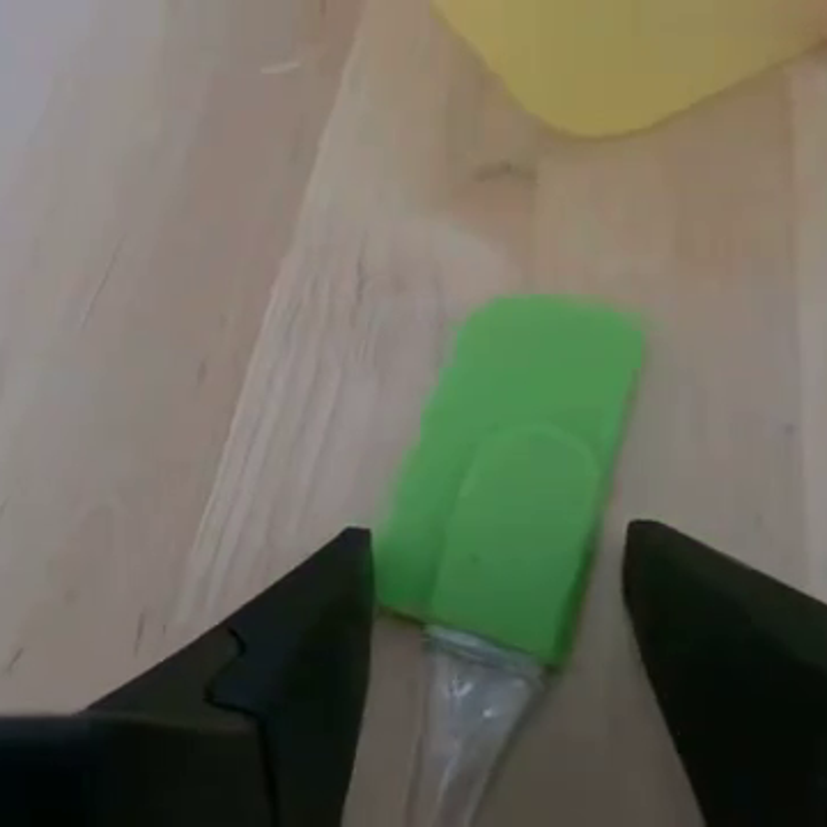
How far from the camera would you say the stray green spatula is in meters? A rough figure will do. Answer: 0.10 meters
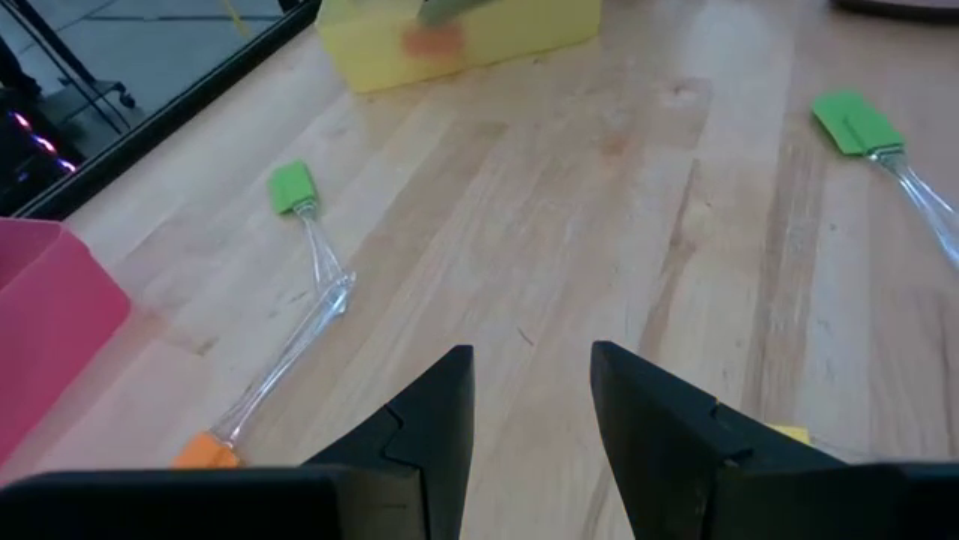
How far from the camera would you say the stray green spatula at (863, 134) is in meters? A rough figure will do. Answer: 0.29 meters
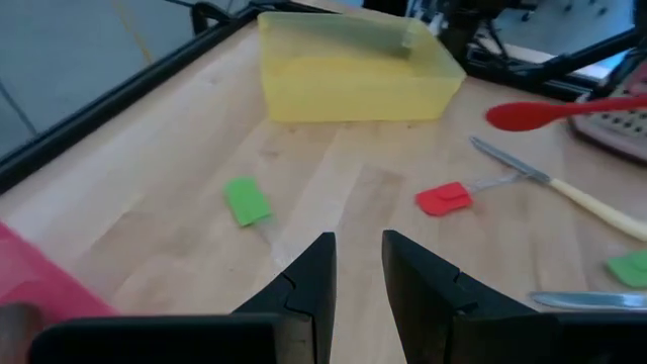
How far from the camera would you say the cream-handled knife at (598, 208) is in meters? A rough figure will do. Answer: 0.36 meters
